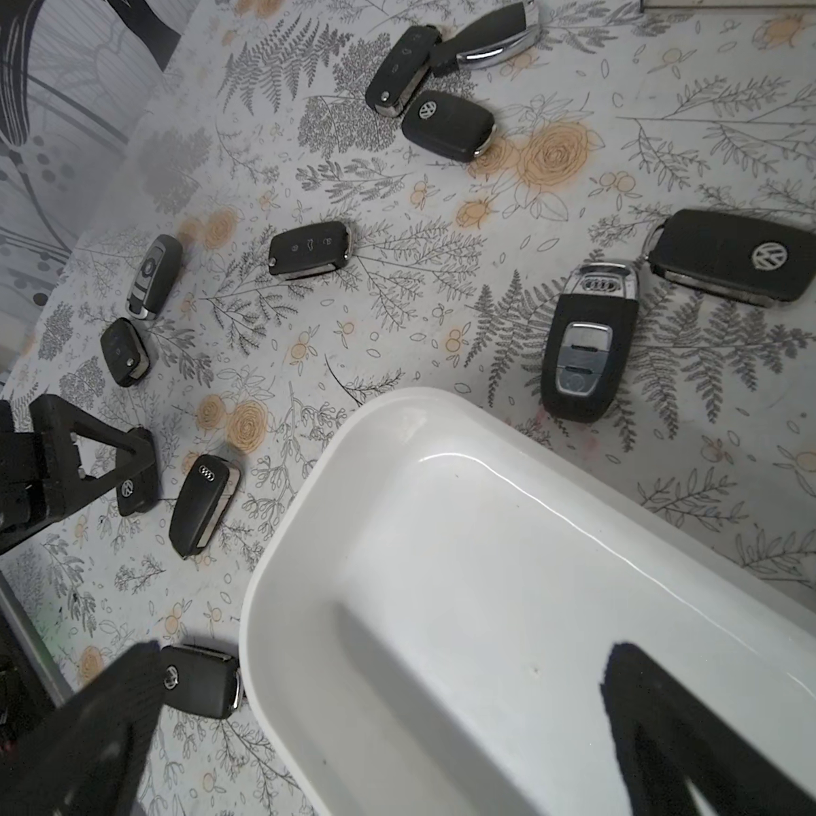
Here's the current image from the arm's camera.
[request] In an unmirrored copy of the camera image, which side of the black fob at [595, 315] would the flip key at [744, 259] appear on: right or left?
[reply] right
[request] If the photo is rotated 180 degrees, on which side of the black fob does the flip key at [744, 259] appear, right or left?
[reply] left
